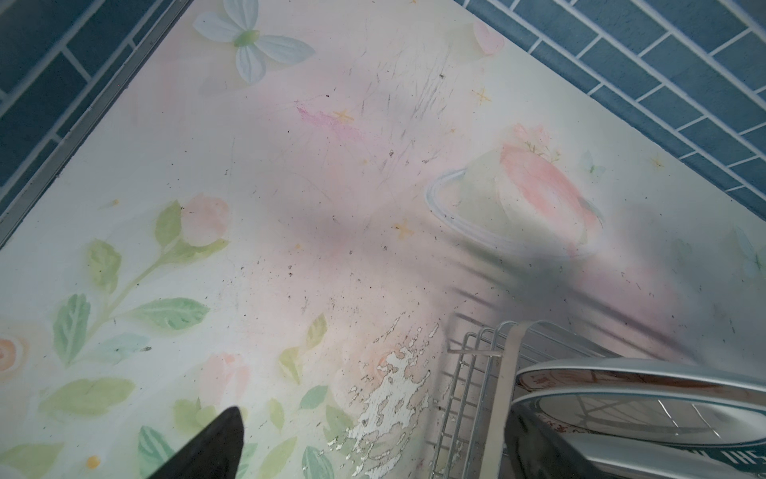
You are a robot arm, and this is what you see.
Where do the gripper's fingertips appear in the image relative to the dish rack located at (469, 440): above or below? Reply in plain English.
The gripper's fingertips appear above the dish rack located at (469, 440) in the image.

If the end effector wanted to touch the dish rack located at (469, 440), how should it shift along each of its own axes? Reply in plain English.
The TCP reaches the dish rack located at (469, 440) after a tool-frame translation of 10.0 centimetres to the right, 18.5 centimetres down and 10.5 centimetres forward.

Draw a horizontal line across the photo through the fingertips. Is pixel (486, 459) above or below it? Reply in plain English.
Pixel (486, 459) appears below the fingertips in the photo.

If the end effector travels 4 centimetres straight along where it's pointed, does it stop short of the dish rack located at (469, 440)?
Yes

